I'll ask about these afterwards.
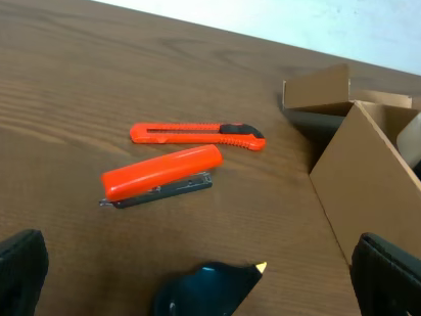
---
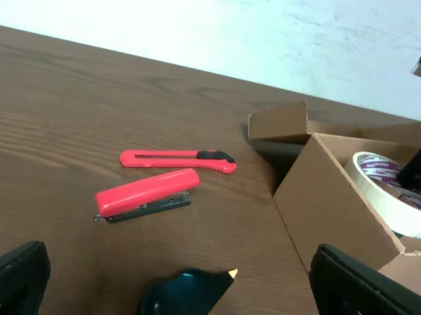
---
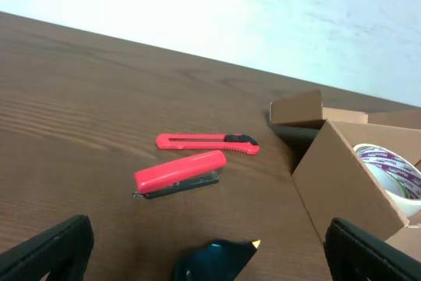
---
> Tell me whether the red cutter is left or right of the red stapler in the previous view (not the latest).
Right.
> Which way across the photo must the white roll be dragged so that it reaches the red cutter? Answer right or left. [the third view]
Left.
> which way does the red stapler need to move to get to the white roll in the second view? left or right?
Right.
